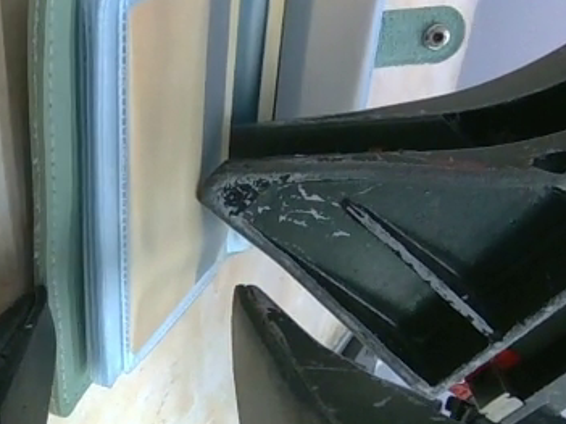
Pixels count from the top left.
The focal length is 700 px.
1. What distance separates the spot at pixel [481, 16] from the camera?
The camera is 25 inches from the spot at pixel [481, 16].
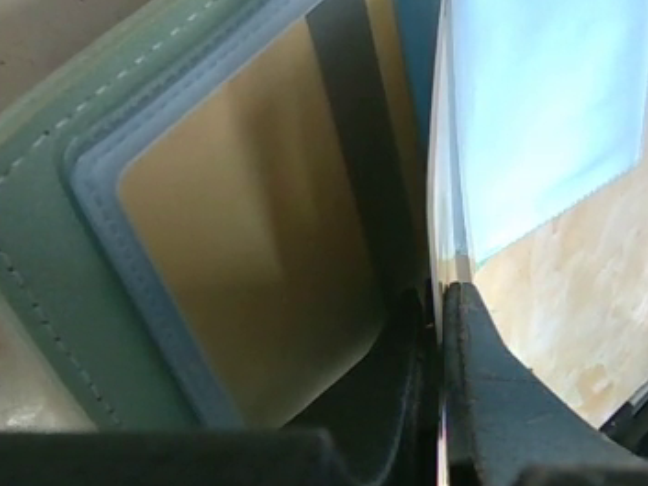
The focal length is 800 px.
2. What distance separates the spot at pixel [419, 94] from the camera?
The camera is 5 inches from the spot at pixel [419, 94].
